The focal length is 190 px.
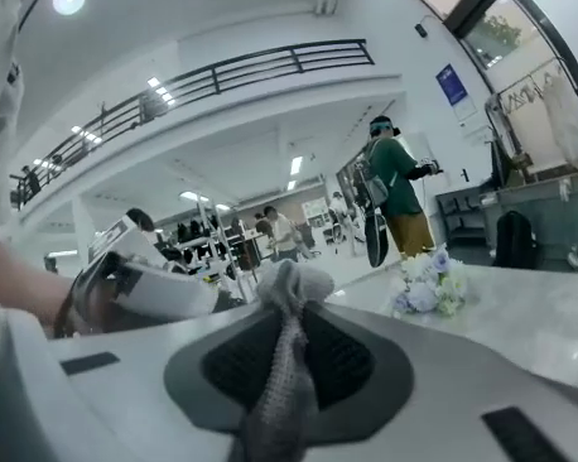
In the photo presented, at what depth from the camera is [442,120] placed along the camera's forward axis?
180.1 centimetres

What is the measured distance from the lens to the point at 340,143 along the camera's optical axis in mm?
4586

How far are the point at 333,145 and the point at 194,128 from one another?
362.0 cm

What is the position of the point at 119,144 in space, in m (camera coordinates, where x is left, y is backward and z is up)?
(2.389, -1.977, 1.130)

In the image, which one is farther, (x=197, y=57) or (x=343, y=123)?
(x=343, y=123)

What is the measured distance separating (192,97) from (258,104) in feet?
3.698

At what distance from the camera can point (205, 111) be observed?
2.005m

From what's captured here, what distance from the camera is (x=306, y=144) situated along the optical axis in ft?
13.126

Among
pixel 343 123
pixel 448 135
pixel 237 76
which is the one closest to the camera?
pixel 448 135

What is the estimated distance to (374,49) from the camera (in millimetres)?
2208

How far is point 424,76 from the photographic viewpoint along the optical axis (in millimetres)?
1696

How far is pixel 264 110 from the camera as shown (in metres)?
2.113

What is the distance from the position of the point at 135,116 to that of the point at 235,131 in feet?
6.256

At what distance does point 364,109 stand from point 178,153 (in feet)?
10.757

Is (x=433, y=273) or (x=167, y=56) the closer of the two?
(x=433, y=273)

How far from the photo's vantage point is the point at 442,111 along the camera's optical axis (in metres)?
1.738

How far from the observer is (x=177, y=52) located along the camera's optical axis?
2.269 meters

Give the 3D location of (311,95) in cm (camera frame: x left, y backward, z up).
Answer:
(-28.8, -211.6, 177.1)

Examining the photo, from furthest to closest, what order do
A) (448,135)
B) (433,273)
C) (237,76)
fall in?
(237,76), (448,135), (433,273)

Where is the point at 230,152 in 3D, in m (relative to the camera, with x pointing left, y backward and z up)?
(1.109, -3.285, 1.455)

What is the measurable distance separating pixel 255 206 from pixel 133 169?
3616 millimetres

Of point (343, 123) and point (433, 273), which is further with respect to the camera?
point (343, 123)

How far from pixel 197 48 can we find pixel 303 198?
14.605 ft
